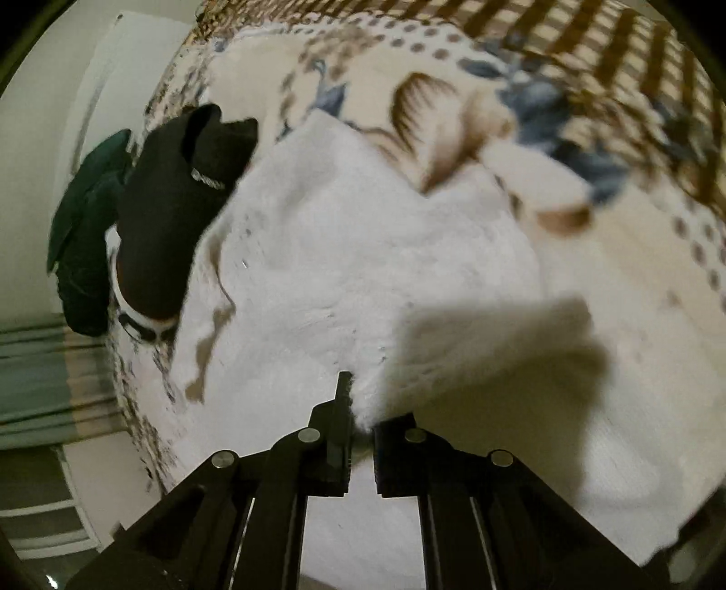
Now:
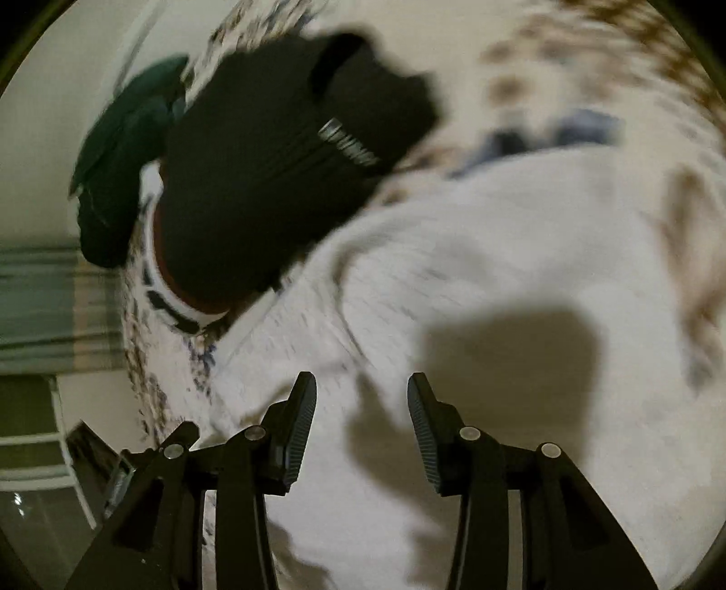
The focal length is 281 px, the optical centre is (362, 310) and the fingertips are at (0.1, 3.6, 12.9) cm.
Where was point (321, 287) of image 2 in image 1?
[204, 268]
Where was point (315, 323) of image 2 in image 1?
[203, 292]
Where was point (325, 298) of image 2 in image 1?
[206, 273]
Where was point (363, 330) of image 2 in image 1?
[231, 287]
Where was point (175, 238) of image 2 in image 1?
[129, 270]
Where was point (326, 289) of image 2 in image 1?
[206, 267]
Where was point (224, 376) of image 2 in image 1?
[175, 366]
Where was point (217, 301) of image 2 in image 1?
[163, 310]
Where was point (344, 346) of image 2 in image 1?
[221, 301]
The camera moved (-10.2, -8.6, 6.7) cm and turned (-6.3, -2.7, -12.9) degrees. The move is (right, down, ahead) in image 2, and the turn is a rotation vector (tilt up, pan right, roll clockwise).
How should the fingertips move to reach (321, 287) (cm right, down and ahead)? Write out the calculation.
Match in image 1: (204, 268)
Lens distortion: too large to triangulate
Depth by eye: about 17.6 cm
Right of the camera = (x - centre x) * depth / focal length = (321 - 362) * 17.6 / 281 = -2.6 cm
Down from the camera = (y - centre y) * depth / focal length = (287 - 310) * 17.6 / 281 = -1.4 cm
From the fingertips = (right, down, depth) - fingertips = (-2.6, -1.4, 17.6) - (0.1, 3.6, 12.9) = (-2.7, -5.0, 4.7) cm
Would the fingertips close on that exact spot? no
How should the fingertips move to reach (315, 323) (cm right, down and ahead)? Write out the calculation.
Match in image 1: (203, 292)
Lens distortion: too large to triangulate
Depth by eye: about 17.8 cm
Right of the camera = (x - centre x) * depth / focal length = (315 - 362) * 17.8 / 281 = -3.0 cm
Down from the camera = (y - centre y) * depth / focal length = (323 - 310) * 17.8 / 281 = 0.8 cm
From the fingertips = (right, down, depth) - fingertips = (-3.0, 0.8, 17.8) - (0.1, 3.6, 12.9) = (-3.1, -2.8, 4.9) cm
Would the fingertips close on that exact spot? no
